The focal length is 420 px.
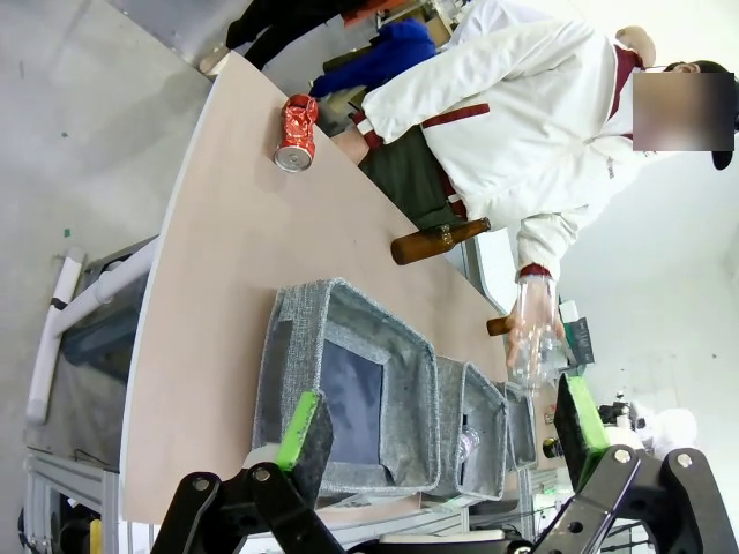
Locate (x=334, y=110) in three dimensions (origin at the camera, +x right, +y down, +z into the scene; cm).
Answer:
(-20.4, -101.1, 230.4)

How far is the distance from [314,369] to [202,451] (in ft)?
0.45

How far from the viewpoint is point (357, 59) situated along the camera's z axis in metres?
2.09

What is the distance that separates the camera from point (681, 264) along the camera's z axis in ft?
9.52

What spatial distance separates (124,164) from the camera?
3.954 feet

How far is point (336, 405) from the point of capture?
0.53m

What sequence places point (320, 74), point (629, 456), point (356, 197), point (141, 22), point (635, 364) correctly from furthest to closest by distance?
point (635, 364) → point (320, 74) → point (141, 22) → point (356, 197) → point (629, 456)

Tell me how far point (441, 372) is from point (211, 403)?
40.4cm

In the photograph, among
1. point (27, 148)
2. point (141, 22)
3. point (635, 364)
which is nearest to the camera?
point (27, 148)

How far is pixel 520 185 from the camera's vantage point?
891 millimetres

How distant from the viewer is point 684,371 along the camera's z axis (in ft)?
9.03

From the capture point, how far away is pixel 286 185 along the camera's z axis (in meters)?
0.58

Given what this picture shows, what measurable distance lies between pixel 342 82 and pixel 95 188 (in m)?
1.52

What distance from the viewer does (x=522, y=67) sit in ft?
2.38

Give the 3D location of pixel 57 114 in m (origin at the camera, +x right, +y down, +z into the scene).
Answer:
(-0.990, -0.534, 0.986)

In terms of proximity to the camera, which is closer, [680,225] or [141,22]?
[141,22]

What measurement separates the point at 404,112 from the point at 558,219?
45.4cm

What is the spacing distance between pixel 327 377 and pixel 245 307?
143 millimetres

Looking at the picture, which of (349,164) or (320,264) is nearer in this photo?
(320,264)

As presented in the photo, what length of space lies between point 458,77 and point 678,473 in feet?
2.60

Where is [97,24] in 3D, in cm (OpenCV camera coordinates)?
(-103.3, -98.3, 112.8)

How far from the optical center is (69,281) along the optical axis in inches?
37.46

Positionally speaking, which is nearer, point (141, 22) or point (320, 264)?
point (320, 264)
